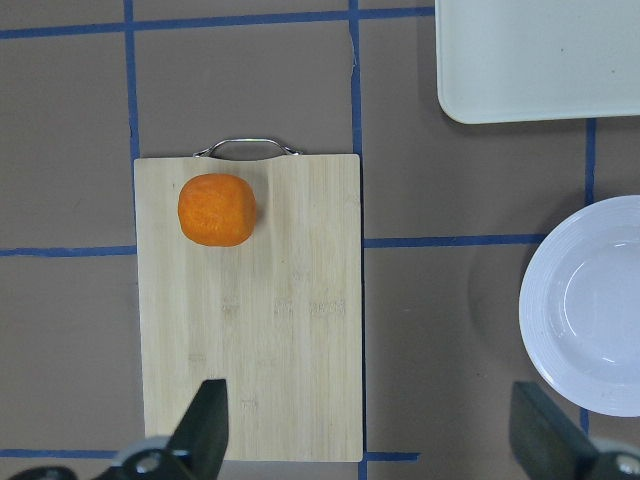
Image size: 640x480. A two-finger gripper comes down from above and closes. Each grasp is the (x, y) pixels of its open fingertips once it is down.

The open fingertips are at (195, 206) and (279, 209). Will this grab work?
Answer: No

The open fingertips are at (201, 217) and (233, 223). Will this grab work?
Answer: No

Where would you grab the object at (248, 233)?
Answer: [[174, 206], [262, 212]]

